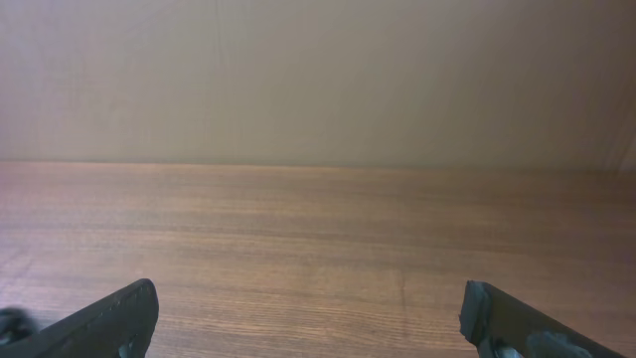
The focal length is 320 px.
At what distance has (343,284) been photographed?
34.9 centimetres

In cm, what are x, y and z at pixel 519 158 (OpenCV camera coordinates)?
(38.9, -3.7, 60.8)

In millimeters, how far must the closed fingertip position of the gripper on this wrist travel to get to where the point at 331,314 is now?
240

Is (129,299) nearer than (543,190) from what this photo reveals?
Yes

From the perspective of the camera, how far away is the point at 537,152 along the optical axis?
23.61 inches

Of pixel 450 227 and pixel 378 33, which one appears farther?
pixel 378 33

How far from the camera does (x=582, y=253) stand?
388mm

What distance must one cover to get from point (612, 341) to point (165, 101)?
27.66 inches

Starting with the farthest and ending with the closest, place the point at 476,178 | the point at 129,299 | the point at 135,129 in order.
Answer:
the point at 135,129, the point at 476,178, the point at 129,299

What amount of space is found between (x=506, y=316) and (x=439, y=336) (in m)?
0.247

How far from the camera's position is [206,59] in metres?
0.571

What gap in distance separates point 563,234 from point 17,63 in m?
0.954

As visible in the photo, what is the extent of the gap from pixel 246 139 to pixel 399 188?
1.005 ft

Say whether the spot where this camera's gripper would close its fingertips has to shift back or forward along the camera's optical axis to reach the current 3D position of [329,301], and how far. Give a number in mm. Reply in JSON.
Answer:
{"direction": "forward", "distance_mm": 233}

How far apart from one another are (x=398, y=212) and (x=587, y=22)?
1.375 feet

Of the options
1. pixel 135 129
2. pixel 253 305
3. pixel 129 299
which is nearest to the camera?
pixel 129 299

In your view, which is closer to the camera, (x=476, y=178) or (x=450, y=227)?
(x=450, y=227)

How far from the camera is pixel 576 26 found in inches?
19.70

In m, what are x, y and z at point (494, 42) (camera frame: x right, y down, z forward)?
(0.293, -0.222, 0.521)

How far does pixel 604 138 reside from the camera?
57.7cm

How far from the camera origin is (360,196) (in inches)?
20.67

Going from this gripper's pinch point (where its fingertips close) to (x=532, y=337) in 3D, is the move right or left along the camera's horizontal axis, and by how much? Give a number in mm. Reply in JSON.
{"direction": "right", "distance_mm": 47}

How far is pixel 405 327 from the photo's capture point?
0.298 m

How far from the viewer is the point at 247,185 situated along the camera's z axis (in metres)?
0.566

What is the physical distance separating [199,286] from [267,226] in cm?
13.0

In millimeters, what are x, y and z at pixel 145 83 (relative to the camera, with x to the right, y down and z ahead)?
(-317, -178, 600)

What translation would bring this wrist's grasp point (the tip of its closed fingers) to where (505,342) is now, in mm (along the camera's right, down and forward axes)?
(47, 5, -17)
